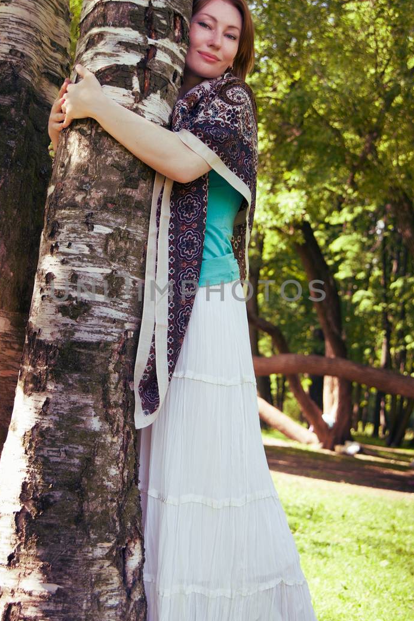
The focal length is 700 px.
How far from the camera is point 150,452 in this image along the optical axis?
7.70 feet

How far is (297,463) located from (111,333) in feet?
34.5

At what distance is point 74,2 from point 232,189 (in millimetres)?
7896

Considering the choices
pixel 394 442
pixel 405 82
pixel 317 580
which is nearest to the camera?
pixel 317 580

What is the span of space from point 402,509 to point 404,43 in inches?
228

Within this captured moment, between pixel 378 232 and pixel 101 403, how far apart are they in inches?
698

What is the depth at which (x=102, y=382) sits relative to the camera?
211 cm

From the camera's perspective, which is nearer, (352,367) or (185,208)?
(185,208)

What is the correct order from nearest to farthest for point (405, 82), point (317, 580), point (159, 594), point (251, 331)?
point (159, 594)
point (317, 580)
point (405, 82)
point (251, 331)

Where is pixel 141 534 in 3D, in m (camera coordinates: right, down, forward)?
(-0.20, 0.69, 2.18)

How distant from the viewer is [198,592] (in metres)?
2.25

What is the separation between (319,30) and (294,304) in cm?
1387

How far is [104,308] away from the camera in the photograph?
2125 millimetres

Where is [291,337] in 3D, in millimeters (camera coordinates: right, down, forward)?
(2808, 910, 23594)

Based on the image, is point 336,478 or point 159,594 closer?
point 159,594

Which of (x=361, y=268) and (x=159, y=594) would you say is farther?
(x=361, y=268)

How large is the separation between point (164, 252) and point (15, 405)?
0.67 meters

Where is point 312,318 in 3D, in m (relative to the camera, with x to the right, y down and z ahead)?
(3.40, 0.26, 22.76)

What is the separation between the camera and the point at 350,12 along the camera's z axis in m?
8.97

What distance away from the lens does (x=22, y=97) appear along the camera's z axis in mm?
2555

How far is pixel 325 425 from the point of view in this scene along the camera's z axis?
15072 mm

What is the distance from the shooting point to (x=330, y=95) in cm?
937

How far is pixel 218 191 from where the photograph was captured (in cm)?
246
